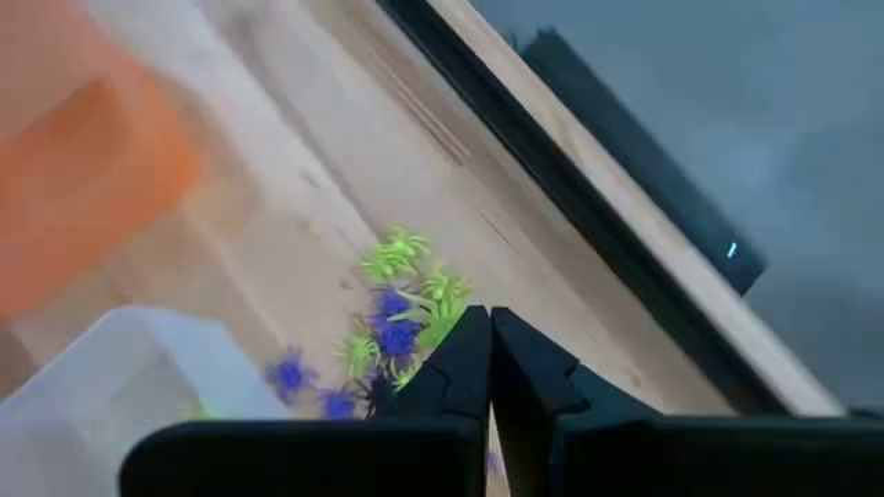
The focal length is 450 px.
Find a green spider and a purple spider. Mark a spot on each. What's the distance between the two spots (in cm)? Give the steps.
Green spider: pixel (357, 347), depth ≈ 27.0 cm
Purple spider: pixel (339, 399), depth ≈ 26.8 cm
Gap across the image ≈ 3.3 cm
Depth gap = 27.0 − 26.8 = 0.2 cm
Total distance = √(gap across the image² + depth gap²) = √(3.3² + 0.2²) = 3.3 cm
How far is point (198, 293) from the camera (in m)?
0.282
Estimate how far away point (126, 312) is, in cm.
21.5
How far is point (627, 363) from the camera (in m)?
0.258
